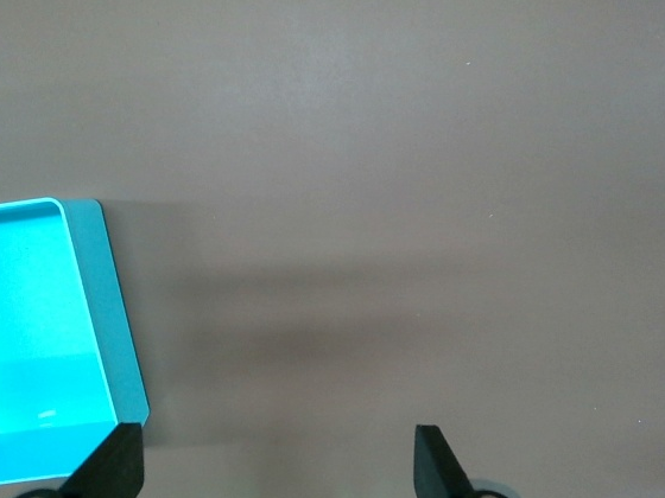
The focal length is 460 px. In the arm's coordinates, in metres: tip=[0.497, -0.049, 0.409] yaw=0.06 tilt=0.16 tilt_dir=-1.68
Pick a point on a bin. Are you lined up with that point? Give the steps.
Bin: pixel (106, 317)
Going straight down, the gripper lands at: (310, 229)
Error right in the picture ≈ -0.239 m
Error up in the picture ≈ -0.088 m
Picture right, in the arm's axes = (cos(yaw), sin(yaw)) = (cos(0.06), sin(0.06)) = (0.998, 0.060)
Picture up, in the arm's axes = (-sin(yaw), cos(yaw)) = (-0.060, 0.998)
Move = error right × picture right + error up × picture up = -0.239 × (0.998, 0.060) + (-0.088) × (-0.060, 0.998) = (-0.233, -0.102) m
Goal = tip + move = (0.497, -0.049) + (-0.233, -0.102) = (0.264, -0.151) m
Length of the move = √((-0.233)² + (-0.102)²) = 0.254 m
Lined up (within 0.02 m)? 0.254 ≥ 0.02, so no
